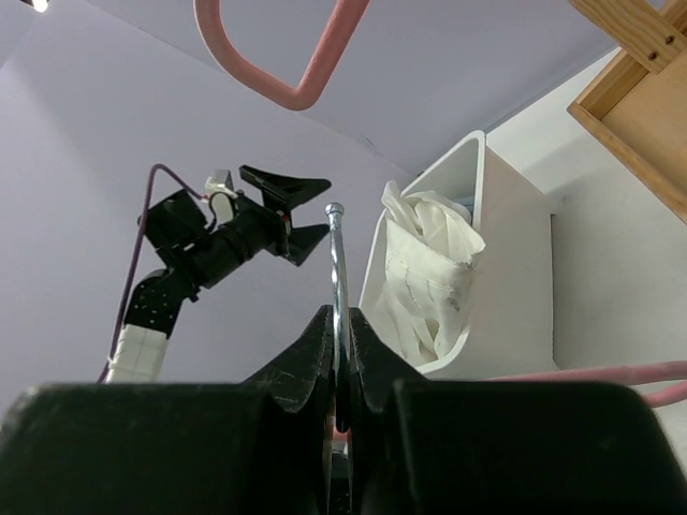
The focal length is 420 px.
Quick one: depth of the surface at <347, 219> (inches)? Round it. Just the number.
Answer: 43
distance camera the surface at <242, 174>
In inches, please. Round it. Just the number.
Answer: 22
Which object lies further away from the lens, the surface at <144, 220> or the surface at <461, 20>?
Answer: surface at <461, 20>
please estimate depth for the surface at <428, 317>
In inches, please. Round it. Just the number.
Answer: 19
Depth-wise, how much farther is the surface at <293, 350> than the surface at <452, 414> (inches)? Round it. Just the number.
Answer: 3
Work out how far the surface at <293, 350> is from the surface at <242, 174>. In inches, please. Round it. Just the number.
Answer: 19
